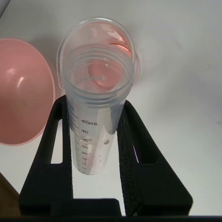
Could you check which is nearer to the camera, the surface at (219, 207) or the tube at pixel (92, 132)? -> the tube at pixel (92, 132)
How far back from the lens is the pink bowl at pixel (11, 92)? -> 31.4cm
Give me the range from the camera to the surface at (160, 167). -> 8.0cm
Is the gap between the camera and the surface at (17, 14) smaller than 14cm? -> nope
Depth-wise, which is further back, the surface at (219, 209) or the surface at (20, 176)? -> the surface at (20, 176)
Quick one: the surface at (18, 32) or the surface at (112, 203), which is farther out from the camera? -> the surface at (18, 32)
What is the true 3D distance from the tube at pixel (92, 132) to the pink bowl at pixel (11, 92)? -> 26.0cm
